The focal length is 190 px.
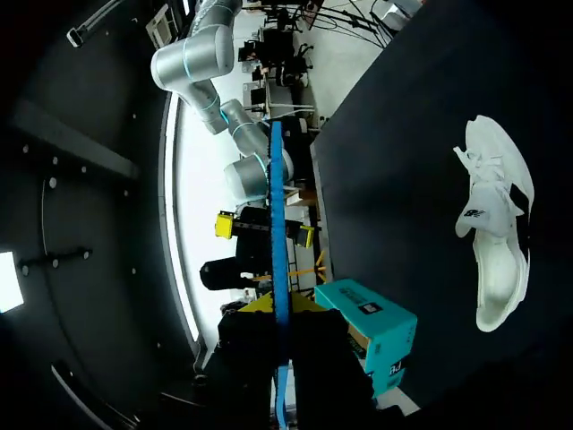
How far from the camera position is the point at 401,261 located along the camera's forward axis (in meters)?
0.41

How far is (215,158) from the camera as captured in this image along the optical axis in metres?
3.06

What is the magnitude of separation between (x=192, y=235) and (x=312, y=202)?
209.2 cm

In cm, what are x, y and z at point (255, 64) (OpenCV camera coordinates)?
(-59.6, -315.5, 287.2)

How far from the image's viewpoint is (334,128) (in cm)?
68.9

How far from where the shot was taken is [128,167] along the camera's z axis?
2056mm

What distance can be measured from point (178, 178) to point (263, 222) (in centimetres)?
332.2

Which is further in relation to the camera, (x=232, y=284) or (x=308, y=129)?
(x=308, y=129)

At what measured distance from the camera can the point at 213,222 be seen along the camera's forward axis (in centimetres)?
305.9

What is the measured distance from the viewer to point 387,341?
320 millimetres

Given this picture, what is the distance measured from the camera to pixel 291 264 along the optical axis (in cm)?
322.5

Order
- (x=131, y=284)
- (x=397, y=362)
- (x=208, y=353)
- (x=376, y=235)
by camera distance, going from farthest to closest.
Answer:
1. (x=208, y=353)
2. (x=131, y=284)
3. (x=376, y=235)
4. (x=397, y=362)

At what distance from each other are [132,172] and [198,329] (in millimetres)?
3133

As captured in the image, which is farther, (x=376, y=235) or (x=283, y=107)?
(x=283, y=107)

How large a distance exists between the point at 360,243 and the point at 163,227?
2.92 meters

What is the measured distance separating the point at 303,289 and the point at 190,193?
8.693ft

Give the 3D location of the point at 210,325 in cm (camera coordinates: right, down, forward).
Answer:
(-144.8, 207.4, 308.4)

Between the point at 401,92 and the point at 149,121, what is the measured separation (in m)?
3.85

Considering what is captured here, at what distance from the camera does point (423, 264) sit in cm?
33.6

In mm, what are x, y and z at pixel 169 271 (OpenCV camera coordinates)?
(-1850, 839, 2554)

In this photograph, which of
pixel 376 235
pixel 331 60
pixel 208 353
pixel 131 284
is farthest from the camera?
pixel 208 353

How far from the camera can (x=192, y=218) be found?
118.13 inches

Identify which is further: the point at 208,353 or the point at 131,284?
the point at 208,353
